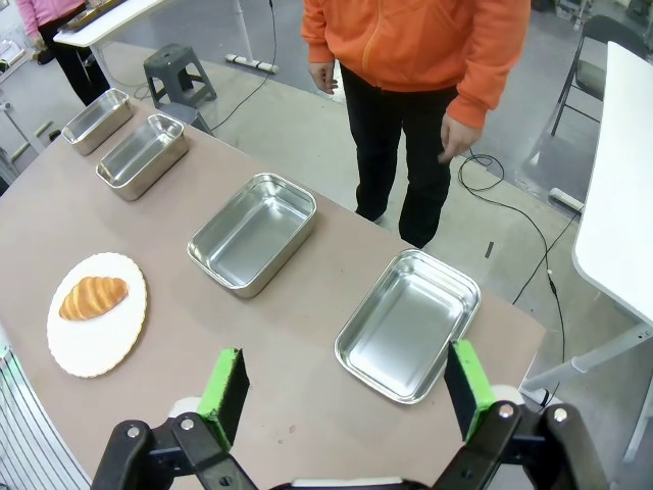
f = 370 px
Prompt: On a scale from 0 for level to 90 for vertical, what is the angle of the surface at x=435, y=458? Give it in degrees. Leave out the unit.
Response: 0

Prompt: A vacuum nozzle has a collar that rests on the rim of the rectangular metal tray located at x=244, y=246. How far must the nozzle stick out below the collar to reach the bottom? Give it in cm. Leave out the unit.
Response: 5.1

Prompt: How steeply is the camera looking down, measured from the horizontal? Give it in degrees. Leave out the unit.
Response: 59

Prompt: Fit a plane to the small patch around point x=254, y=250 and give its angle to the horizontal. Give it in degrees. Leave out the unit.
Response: 2

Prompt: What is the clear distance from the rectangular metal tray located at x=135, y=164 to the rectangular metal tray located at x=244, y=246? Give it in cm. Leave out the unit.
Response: 19.2

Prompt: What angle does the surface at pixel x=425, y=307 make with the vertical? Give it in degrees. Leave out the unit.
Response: 88

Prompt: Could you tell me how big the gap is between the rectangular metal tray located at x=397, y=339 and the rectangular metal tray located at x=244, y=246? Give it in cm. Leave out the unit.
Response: 12.4

